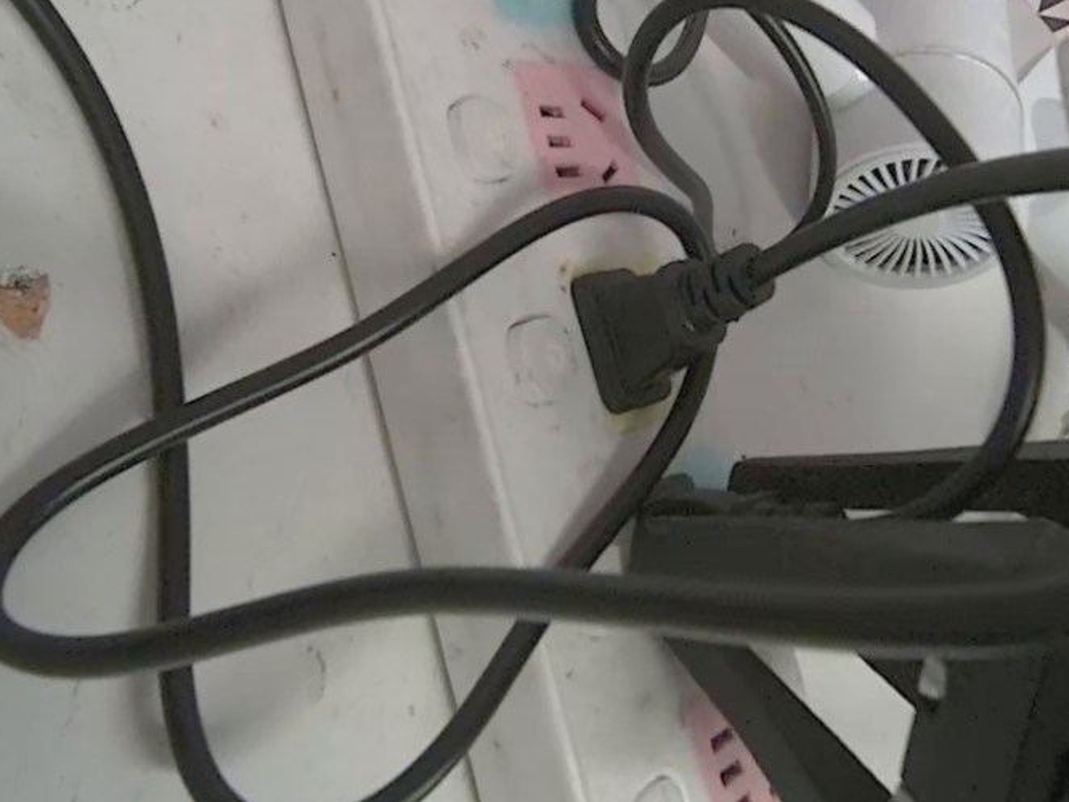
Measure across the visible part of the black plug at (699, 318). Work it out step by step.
Physical span ≈ 3.7 cm
Edge pixels: (585, 347), (761, 303)
Apparent span = sqrt((761 - 585)^2 + (347 - 303)^2) = 181 px
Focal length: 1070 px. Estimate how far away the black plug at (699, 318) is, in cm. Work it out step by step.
Distance = focal length * physical span / apparent span = 1070 * 3.7 / 181 = 21.9 cm
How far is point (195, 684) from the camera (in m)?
0.179
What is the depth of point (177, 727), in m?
0.166
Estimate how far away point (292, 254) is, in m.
0.218
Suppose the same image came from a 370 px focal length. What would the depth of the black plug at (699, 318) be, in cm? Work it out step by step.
Distance = focal length * physical span / apparent span = 370 * 3.7 / 181 = 7.6 cm
